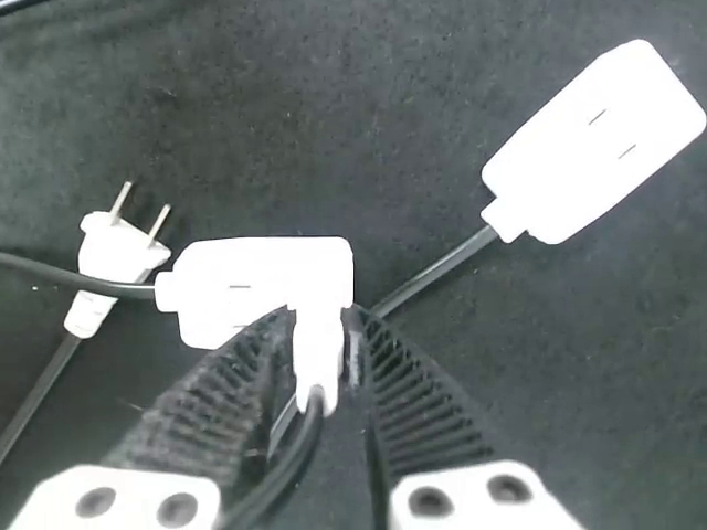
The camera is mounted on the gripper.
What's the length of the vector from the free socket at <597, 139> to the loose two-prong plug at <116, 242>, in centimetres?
13.4 centimetres.

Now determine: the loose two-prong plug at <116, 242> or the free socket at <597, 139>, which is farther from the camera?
The loose two-prong plug.

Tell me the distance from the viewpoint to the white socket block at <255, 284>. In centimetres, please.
13.3 centimetres.

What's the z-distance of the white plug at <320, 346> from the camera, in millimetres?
112 millimetres.

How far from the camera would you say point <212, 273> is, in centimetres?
13.3 centimetres.

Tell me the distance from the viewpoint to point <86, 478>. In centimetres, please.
7.3 centimetres.

